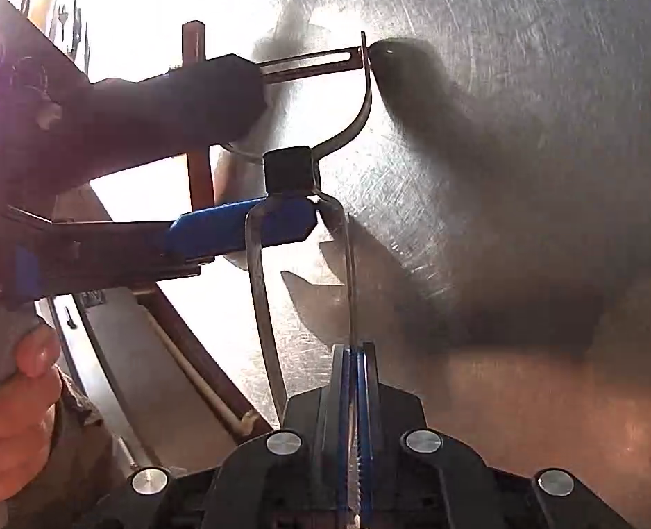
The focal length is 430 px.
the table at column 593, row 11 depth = 0.080 meters
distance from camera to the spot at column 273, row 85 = 0.180 meters
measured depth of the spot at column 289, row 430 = 0.089 meters
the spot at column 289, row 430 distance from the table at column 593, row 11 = 0.128 meters
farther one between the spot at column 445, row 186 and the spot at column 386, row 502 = the spot at column 445, row 186
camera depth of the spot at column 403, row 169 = 0.137 meters
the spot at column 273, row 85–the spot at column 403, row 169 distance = 0.082 meters
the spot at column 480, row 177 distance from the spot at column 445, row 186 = 0.013 meters
